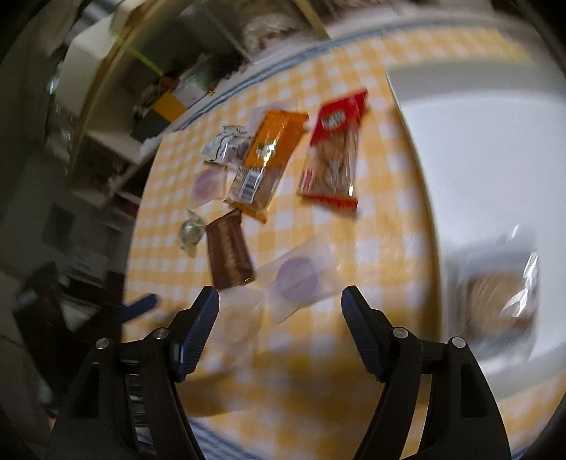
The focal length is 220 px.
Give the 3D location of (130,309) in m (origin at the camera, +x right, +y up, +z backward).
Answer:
(-0.156, -0.081, -0.181)

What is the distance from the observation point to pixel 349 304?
98mm

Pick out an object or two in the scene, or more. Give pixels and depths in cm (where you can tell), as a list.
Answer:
- white box [471,149]
- purple-filled packet [297,278]: 17.6 cm

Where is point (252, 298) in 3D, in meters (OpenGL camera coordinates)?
(-0.023, -0.061, -0.193)

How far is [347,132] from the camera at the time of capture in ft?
0.525

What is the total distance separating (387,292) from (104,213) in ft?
4.846

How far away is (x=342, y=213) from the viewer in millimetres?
171

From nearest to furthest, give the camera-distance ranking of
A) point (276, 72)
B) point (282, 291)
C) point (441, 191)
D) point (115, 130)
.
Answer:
1. point (441, 191)
2. point (282, 291)
3. point (276, 72)
4. point (115, 130)

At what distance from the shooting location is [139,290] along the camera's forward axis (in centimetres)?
30.0

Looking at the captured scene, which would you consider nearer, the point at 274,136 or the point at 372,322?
the point at 372,322

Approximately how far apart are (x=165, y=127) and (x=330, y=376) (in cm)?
67.5

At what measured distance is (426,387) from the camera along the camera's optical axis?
3.66 inches

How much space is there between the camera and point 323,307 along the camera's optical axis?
0.157m

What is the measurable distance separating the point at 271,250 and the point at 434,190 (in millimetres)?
149

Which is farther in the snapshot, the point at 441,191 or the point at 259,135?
the point at 259,135

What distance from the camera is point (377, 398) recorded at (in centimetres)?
11.0

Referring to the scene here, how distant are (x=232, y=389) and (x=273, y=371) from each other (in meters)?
0.056

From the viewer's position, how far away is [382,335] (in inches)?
2.73
